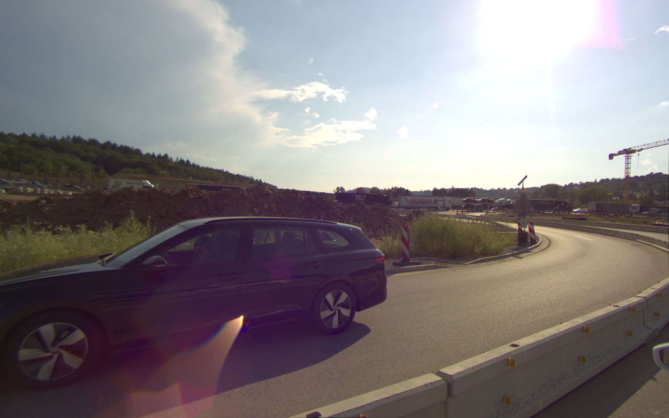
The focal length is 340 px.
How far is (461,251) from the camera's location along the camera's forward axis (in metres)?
13.7

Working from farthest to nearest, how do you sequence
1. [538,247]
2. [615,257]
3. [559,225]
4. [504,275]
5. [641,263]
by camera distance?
1. [559,225]
2. [538,247]
3. [615,257]
4. [641,263]
5. [504,275]

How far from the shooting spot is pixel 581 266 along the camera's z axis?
33.6ft

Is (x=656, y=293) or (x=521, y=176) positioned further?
(x=521, y=176)

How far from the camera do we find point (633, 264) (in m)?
10.9

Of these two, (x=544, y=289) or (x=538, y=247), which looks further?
(x=538, y=247)

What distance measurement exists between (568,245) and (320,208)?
1272 cm

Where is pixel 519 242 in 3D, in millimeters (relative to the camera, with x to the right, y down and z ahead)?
(9653, 1568, 18184)

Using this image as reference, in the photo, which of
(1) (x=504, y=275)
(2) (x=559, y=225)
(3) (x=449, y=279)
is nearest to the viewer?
(3) (x=449, y=279)

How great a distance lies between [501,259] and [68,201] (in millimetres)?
19618

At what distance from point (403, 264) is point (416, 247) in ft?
9.39

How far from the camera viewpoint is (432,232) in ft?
43.3

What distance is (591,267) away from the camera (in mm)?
10173

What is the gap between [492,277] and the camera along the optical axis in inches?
335

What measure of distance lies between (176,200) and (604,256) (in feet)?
60.7

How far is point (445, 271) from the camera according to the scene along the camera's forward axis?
373 inches

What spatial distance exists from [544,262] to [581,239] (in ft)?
40.8

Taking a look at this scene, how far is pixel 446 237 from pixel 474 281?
528 cm

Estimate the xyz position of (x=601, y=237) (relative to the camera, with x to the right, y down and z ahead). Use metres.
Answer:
(17.06, 1.60, 22.11)

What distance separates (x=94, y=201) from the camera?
17008 mm

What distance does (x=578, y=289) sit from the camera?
709 centimetres

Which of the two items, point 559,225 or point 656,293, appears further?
point 559,225

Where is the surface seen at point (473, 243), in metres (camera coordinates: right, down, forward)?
(5.22, 1.18, 13.11)
